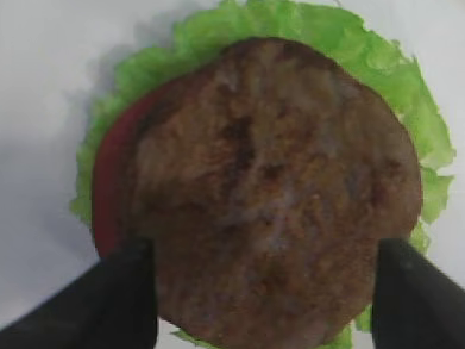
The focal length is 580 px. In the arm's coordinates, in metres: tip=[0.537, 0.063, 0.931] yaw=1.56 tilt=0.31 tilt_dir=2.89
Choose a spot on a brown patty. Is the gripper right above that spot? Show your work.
Brown patty: pixel (272, 168)
Where the gripper would land: (255, 237)
Offset right in the image ≈ 0.005 m
Offset up in the image ≈ 0.020 m
Image right, in the arm's axes = (cos(yaw), sin(yaw)) = (cos(1.56), sin(1.56)) = (0.011, 1.000)
Image up, in the arm's axes = (-sin(yaw), cos(yaw)) = (-1.000, 0.011)
Move = offset right × image right + offset up × image up = 0.005 × (0.011, 1.000) + 0.020 × (-1.000, 0.011) = (-0.020, 0.005) m
Goal = tip + move = (0.537, 0.063) + (-0.020, 0.005) = (0.517, 0.068) m
Length of the move = √((-0.020)² + 0.005²) = 0.021 m
Lined up (within 0.02 m)? 0.021 ≥ 0.02, so no
